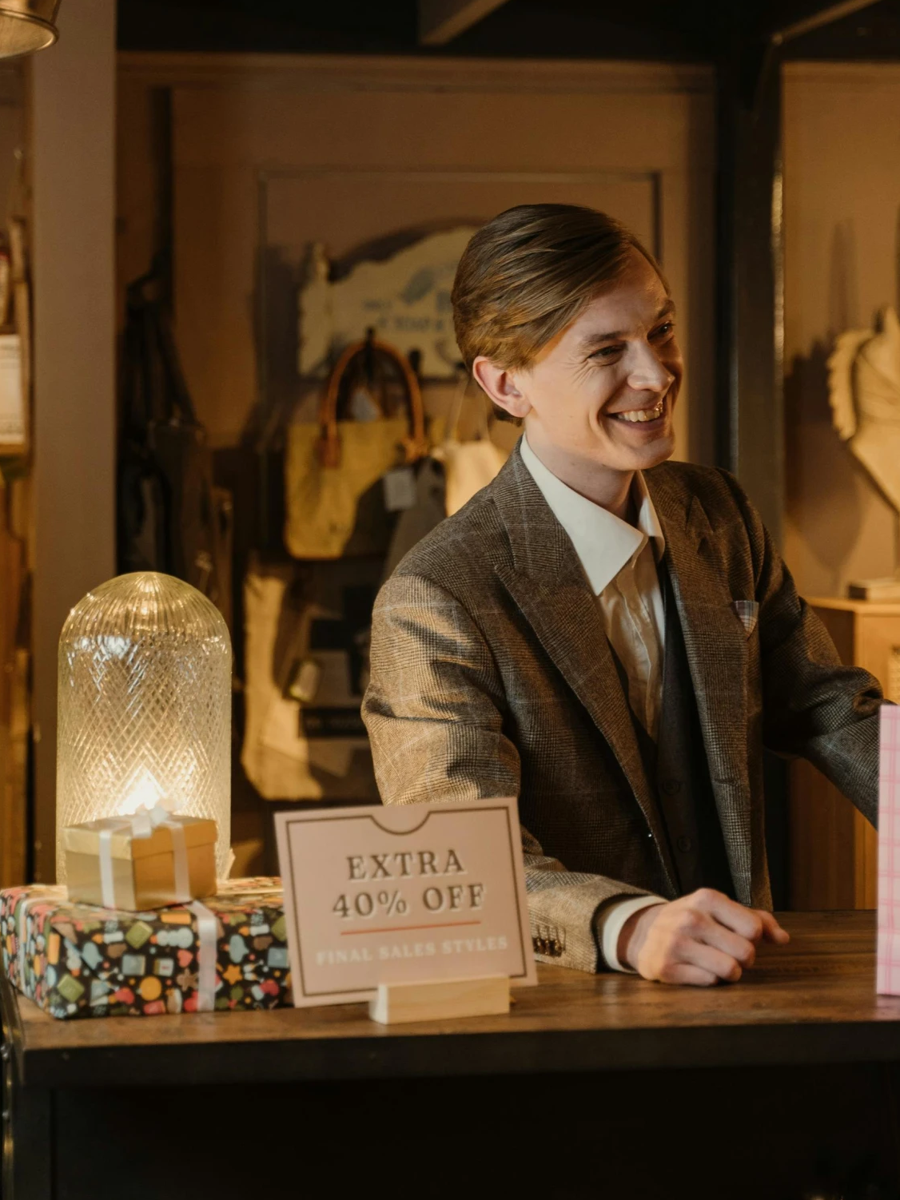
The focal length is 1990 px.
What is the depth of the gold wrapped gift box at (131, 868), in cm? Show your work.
Endpoints: (65, 862), (215, 862)
True span ≈ 13.6 cm
Span in pixels = 215 - 65 = 150 px
Depth = focal length × true span / span in pixels = 1990 × 13.6 / 150 = 180.4 cm
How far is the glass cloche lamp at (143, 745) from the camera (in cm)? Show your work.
Endpoints: (175, 578), (64, 880)
True span ≈ 36.2 cm
Span in pixels = √((175 - 64)² + (880 - 578)²) = 322 px
Depth = focal length × true span / span in pixels = 1990 × 36.2 / 322 = 223.7 cm
